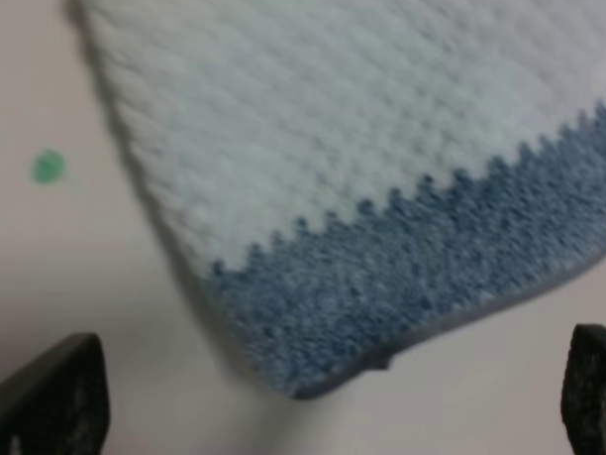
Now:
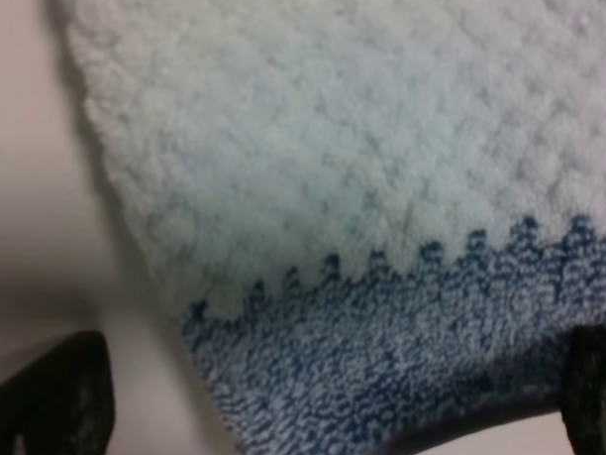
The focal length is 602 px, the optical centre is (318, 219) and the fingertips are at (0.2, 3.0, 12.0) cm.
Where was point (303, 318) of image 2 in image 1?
[289, 268]
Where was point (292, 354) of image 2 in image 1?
[285, 296]
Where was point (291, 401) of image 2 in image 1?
[289, 331]
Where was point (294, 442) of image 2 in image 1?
[294, 360]
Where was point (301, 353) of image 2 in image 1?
[291, 295]
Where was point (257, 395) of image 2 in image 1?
[265, 327]
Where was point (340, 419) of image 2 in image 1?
[324, 341]
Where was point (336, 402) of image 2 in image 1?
[320, 329]
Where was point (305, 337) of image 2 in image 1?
[292, 283]
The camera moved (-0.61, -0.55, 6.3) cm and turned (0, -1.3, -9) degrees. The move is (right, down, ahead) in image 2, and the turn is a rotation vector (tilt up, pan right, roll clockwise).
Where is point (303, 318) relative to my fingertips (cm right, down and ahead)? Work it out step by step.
In image 1: (289, 268)
Lens distortion: small
Without the rotation = (289, 268) rotated by (0, 1.3, 9) degrees = (295, 264)
Parallax in y = 264 - 318 = -54 px
Pixels from centre = 264 - 219 = 45 px
Depth = (focal length · move down - pixels from centre · move ahead) / parallax = (602 · (-0.55) - 45 · 6.3) / (-54) = (-331.1 - 283.5) / (-54) = -614.6 / (-54) = 11.4 cm
Right of the camera = (x - centre x) · depth / focal length = (303 - 318) · 11.4 / 602 = -0.3 cm
Down from the camera = (y - centre y) · depth / focal length = (318 - 219) · 11.4 / 602 = 1.9 cm
From the fingertips = (right, down, depth) - fingertips = (-0.3, 1.9, 11.4) - (0.2, 3.0, 12.0) = (-0.5, -1.1, -0.6) cm
Would closing now pinch that exact spot? maybe
